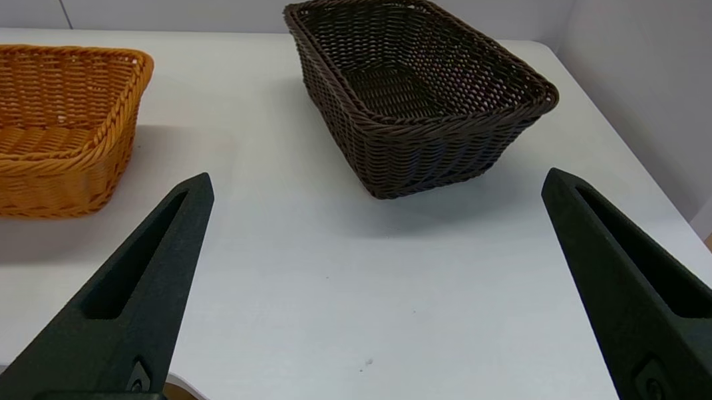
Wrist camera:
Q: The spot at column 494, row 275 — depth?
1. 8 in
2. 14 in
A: 2
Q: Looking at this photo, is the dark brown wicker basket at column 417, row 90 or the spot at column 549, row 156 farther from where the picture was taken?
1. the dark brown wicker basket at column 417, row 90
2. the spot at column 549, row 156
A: 1
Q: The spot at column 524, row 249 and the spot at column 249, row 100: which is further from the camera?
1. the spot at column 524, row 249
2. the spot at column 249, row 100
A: 2
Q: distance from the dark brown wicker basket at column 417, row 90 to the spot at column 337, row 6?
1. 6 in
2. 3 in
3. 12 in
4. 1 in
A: 1
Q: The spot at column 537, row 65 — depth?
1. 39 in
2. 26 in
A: 2
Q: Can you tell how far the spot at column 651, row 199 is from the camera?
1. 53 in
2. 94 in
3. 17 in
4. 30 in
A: 3
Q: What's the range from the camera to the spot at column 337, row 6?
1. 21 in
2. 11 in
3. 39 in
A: 1
